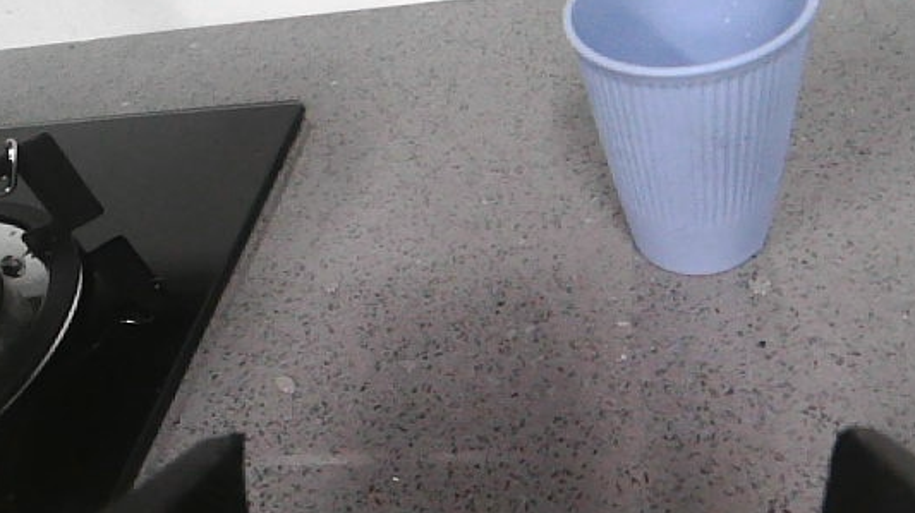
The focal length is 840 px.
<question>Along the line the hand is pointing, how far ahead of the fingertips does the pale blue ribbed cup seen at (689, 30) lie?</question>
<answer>8.5 inches</answer>
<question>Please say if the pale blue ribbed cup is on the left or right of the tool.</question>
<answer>right</answer>
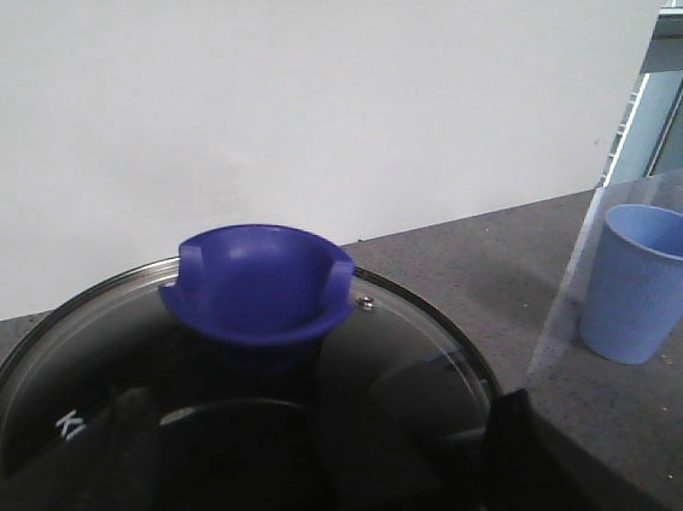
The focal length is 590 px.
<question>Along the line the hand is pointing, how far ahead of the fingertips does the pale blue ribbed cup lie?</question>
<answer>10.8 inches</answer>
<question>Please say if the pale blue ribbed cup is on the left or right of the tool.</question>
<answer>right</answer>
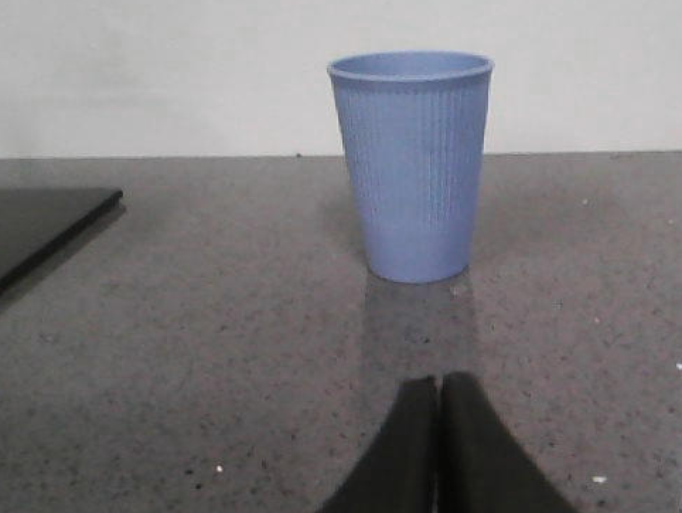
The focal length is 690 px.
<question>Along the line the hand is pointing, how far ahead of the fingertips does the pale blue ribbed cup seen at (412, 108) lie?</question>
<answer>8.2 inches</answer>
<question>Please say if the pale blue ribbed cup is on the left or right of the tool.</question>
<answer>left</answer>
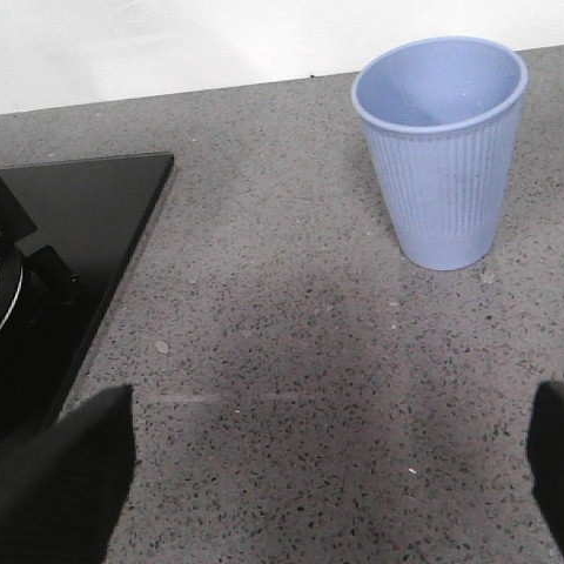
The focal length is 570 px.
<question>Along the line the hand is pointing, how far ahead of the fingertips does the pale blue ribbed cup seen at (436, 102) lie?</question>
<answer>8.5 inches</answer>
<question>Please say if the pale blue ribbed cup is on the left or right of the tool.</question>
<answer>right</answer>
